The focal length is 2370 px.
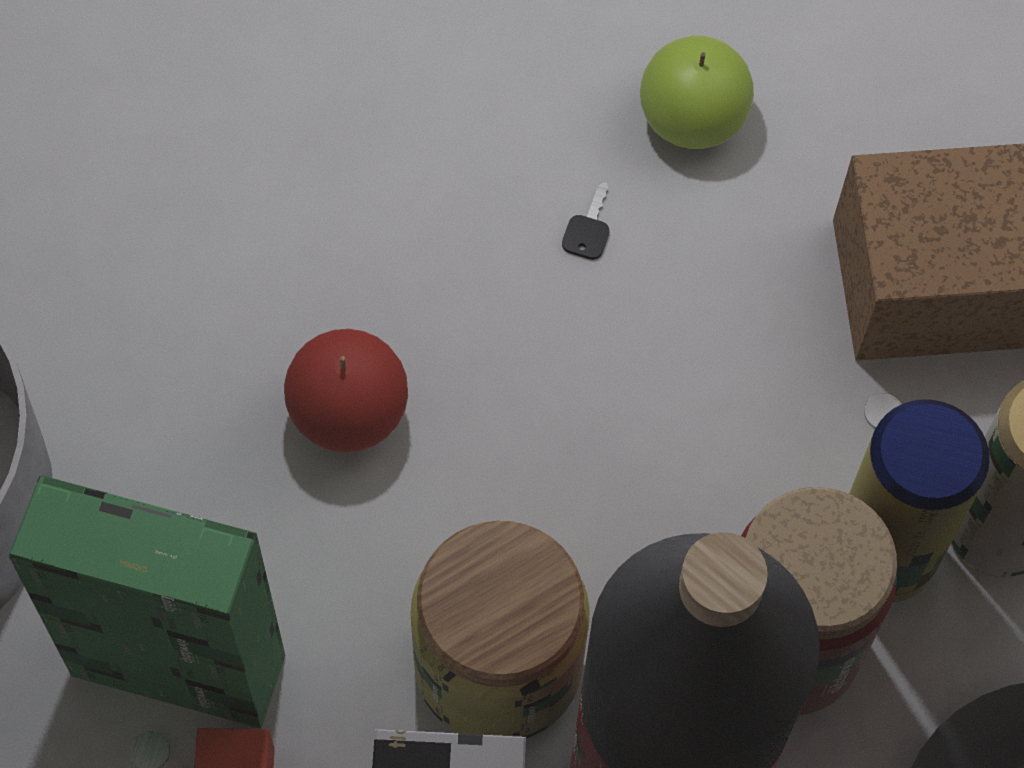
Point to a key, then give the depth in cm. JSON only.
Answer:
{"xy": [588, 230], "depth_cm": 123.7}

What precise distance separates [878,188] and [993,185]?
2.26 inches

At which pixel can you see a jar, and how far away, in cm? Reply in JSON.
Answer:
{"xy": [499, 630], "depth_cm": 104.6}

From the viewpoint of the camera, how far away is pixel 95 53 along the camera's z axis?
4.197 ft

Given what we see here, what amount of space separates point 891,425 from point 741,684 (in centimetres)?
22.1

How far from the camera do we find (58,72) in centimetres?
127.4

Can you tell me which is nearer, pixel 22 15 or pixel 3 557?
pixel 3 557

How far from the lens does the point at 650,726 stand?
88.7 centimetres

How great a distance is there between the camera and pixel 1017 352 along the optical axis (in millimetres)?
1215

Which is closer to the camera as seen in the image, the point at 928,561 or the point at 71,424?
the point at 928,561

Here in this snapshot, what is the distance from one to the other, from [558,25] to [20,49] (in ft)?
0.96

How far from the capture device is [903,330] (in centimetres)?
118.2

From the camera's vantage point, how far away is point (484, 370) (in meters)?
1.21

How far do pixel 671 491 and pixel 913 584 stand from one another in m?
0.13

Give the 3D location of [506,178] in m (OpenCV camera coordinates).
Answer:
(-0.003, -0.109, 1.252)

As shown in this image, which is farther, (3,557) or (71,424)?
(71,424)

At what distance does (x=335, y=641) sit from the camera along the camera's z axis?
114.6cm

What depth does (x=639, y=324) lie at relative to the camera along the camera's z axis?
47.96 inches

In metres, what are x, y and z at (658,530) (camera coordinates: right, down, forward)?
(0.073, 0.073, 1.172)
